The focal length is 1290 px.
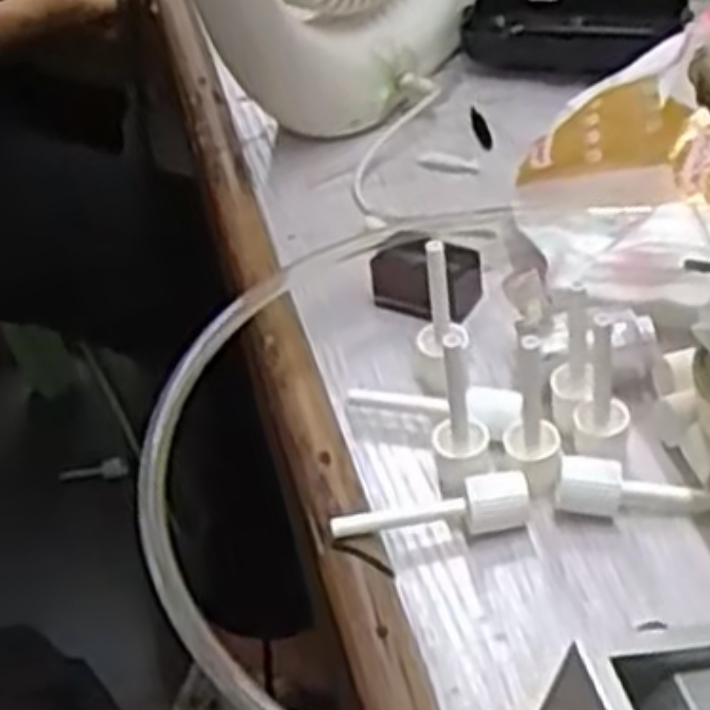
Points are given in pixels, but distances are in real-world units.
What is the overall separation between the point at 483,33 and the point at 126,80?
1.862ft

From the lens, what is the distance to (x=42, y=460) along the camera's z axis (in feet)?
4.863

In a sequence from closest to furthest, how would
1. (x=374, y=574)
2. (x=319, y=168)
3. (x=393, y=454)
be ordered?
1. (x=374, y=574)
2. (x=393, y=454)
3. (x=319, y=168)

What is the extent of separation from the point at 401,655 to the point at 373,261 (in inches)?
6.78

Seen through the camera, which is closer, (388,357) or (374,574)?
(374,574)

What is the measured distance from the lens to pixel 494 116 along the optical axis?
608 mm

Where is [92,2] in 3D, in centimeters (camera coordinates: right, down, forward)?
(-20.4, -27.5, 100.6)

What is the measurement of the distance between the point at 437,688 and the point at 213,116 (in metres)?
0.347

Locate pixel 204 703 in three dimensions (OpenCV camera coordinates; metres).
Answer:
(-0.125, 0.292, 1.124)

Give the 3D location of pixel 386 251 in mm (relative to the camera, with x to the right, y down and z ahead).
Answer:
(13, -41, 504)

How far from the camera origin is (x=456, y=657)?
39.8cm

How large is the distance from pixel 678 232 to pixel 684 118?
0.082 meters

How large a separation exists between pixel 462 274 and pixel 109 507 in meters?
0.961

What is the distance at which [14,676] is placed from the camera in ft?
4.120

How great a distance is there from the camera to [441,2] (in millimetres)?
632

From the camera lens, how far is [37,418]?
1.511 metres

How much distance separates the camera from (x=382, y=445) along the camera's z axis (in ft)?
1.530

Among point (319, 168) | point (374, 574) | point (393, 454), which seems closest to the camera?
point (374, 574)

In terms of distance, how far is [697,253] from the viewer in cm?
45.6

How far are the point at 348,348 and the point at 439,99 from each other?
0.178 metres

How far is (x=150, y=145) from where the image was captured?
1.262 m
